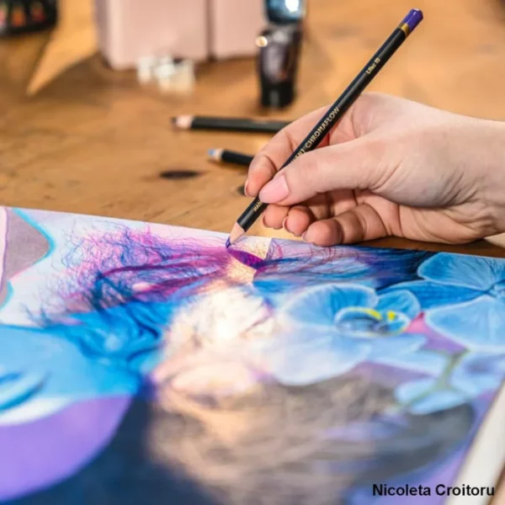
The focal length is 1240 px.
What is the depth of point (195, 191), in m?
0.833
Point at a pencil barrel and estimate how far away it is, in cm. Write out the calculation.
Location: (236, 124)
Opposite edges: (191, 123), (286, 125)
Span in pixels = √((286 - 191)² + (125 - 123)²) = 95 px
Physical span ≈ 7.1 cm
Distance from the camera = focal length · physical span / span in pixels = 1240 · 7.1 / 95 = 92.7 cm
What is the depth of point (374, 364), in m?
0.622
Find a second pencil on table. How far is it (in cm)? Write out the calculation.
Location: (231, 156)
Opposite edges: (209, 153), (252, 160)
Span in pixels = √((252 - 209)² + (160 - 153)²) = 44 px
Physical span ≈ 3.1 cm
Distance from the camera = focal length · physical span / span in pixels = 1240 · 3.1 / 44 = 87.4 cm
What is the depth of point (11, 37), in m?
1.169
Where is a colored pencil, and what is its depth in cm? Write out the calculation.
Location: (336, 112)
Opposite edges: (226, 245), (420, 11)
Span in pixels = √((420 - 226)² + (245 - 11)²) = 304 px
Physical span ≈ 18.8 cm
Distance from the camera = focal length · physical span / span in pixels = 1240 · 18.8 / 304 = 76.7 cm
